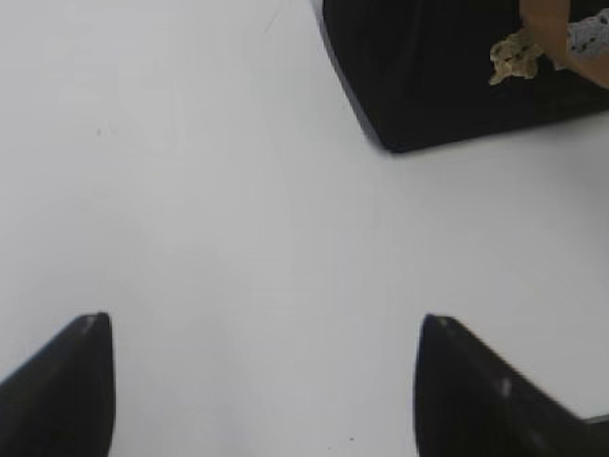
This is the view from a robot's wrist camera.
<question>Tell me how much farther the gripper must advance to line up with the bag at x=455, y=15. [centimeters] Just the number.</question>
<answer>24.8</answer>
<question>Horizontal alignment with the bag at x=455, y=15 requires moving which way, left or right?</question>
<answer>right</answer>
<question>Quick one: in the hand's frame, is the bag at x=455, y=15 up or down from the tool line, and how far, in centimeters?</question>
<answer>up by 3.5</answer>
